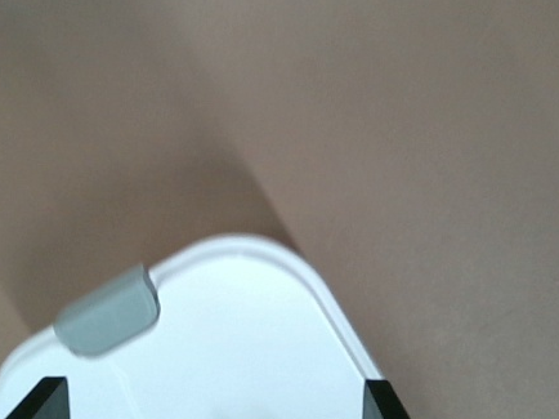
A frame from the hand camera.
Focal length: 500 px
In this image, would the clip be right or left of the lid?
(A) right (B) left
(B)
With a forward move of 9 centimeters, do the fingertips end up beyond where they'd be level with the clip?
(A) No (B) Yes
(A)
